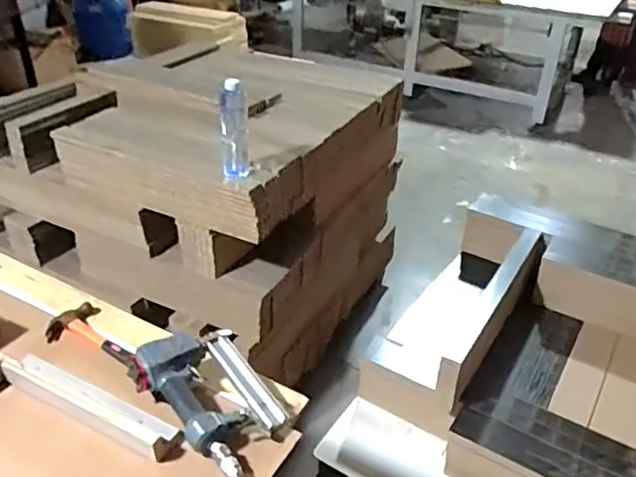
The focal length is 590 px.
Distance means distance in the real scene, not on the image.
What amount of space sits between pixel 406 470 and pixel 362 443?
0.466 feet

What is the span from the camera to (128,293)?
183.1cm

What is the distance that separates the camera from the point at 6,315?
1071mm

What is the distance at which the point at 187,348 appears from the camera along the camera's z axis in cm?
95.5

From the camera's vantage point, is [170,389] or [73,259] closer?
[170,389]

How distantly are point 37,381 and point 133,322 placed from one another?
0.216m

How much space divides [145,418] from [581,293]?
58.64 inches

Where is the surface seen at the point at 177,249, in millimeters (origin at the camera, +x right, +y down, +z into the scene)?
(-397, 31, 1686)

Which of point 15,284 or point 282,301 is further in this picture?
point 282,301

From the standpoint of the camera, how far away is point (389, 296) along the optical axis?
2500 mm

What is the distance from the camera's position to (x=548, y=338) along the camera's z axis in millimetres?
1892

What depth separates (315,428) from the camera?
1853 millimetres

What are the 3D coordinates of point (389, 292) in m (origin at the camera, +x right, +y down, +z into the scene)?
(0.307, 0.229, 2.527)

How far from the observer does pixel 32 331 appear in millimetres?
1088

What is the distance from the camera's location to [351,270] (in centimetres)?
202.7

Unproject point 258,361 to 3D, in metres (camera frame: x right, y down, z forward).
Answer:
(-0.168, 0.346, 1.670)

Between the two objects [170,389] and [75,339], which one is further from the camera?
[75,339]

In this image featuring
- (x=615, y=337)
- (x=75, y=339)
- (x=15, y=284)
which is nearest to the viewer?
(x=75, y=339)

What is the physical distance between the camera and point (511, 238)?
2124 mm

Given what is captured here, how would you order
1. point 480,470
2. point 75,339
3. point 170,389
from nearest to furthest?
point 170,389 < point 75,339 < point 480,470

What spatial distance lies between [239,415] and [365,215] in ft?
4.202

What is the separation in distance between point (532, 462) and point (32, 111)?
1781 millimetres

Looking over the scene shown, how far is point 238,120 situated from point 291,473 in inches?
39.65
